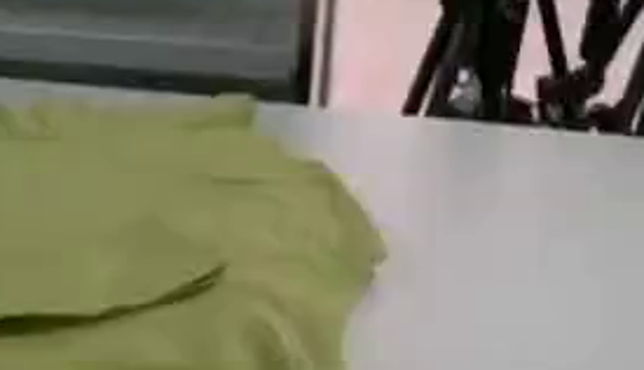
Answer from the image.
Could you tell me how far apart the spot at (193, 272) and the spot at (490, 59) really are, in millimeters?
around 752 millimeters
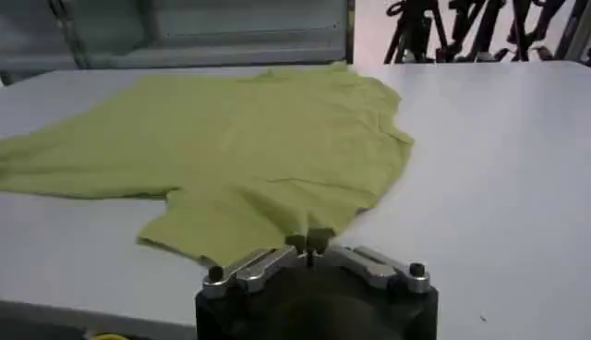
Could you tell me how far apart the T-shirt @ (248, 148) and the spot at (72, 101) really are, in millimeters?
around 435 millimeters
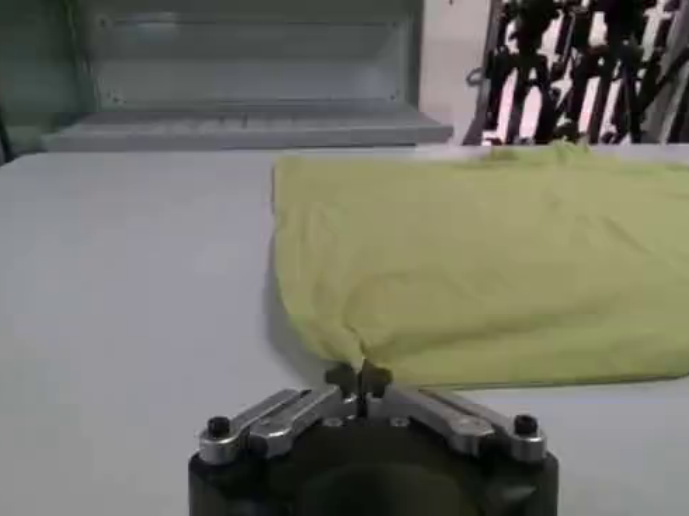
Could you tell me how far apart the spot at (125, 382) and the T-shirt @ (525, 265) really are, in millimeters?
around 269 millimeters
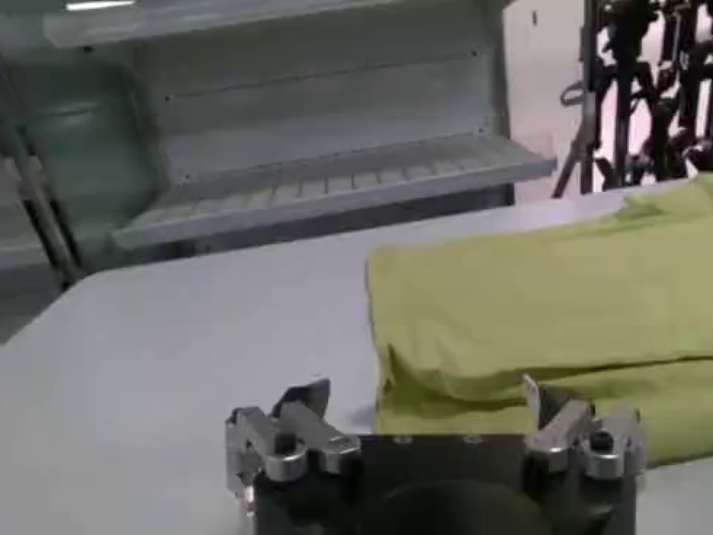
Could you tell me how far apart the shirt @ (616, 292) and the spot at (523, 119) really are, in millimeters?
around 1077 millimeters
